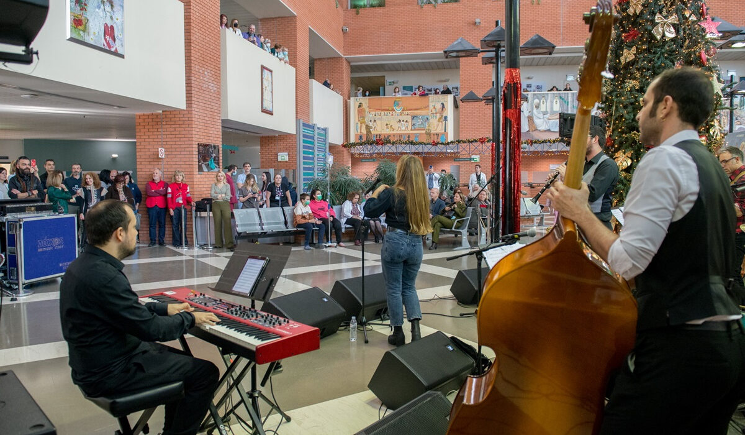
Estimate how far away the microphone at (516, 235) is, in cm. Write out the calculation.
Edges: (501, 240), (536, 230)
True size parallel to the image plane: about 18.4 cm
Size in pixels = sqrt((536 - 501)^2 + (240 - 230)^2) = 36 px
Focal length: about 510 px
Depth = focal length * true size / size in pixels = 510 * 18.4 / 36 = 260.7 cm
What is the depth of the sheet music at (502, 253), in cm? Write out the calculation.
Edges: (488, 268), (523, 244)
True size parallel to the image plane: about 22.6 cm
Size in pixels = sqrt((523 - 488)^2 + (268 - 244)^2) = 42 px
Depth = focal length * true size / size in pixels = 510 * 22.6 / 42 = 274.4 cm
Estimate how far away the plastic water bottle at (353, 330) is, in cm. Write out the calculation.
Edges: (353, 316), (353, 341)
True size parallel to the image plane: about 23.6 cm
Size in pixels = 341 - 316 = 25 px
Depth = focal length * true size / size in pixels = 510 * 23.6 / 25 = 481.4 cm
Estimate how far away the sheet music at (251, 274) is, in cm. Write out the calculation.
Edges: (260, 257), (240, 294)
True size parallel to the image plane: about 25.9 cm
Size in pixels = sqrt((260 - 240)^2 + (294 - 257)^2) = 42 px
Depth = focal length * true size / size in pixels = 510 * 25.9 / 42 = 314.5 cm
